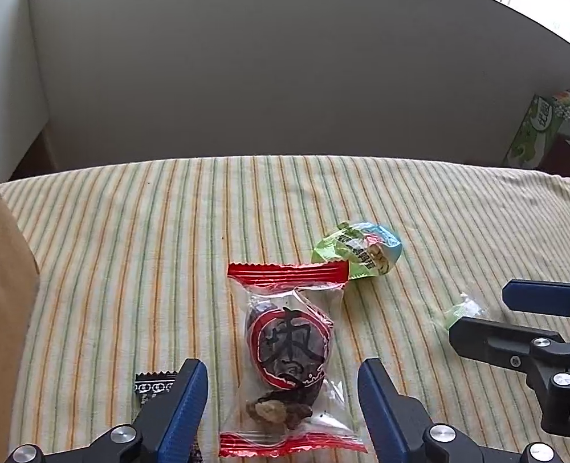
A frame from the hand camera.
the depth at the point at (346,343)? Roughly is fine. About 158 mm
ok so the point at (19,157) and the point at (284,270), which one is further away from the camera in this shot The point at (19,157)
Find the real distance, not the image one, between the point at (84,78) and the point at (492,328). Roughly is fine. About 693 mm
Estimate, in the real 3D scene, the distance from the point at (392,219) to the point at (284,270). Roughly is fine. About 102 mm
What is the depth value of the point at (392,219)? Roughly is fine. About 225 mm
